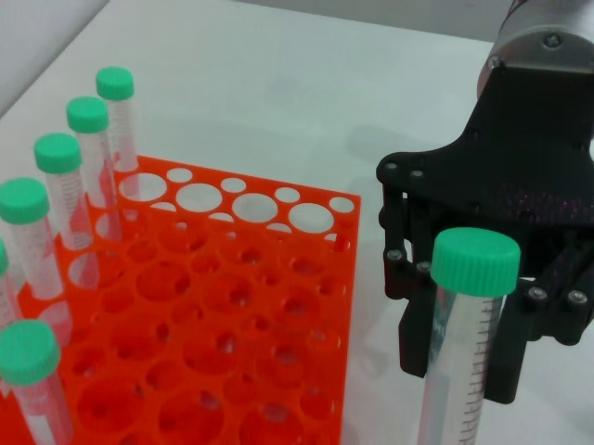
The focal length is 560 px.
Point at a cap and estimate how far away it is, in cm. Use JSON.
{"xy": [30, 348], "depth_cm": 20.1}
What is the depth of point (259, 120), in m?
0.533
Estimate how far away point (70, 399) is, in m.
0.258
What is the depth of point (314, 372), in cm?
28.1
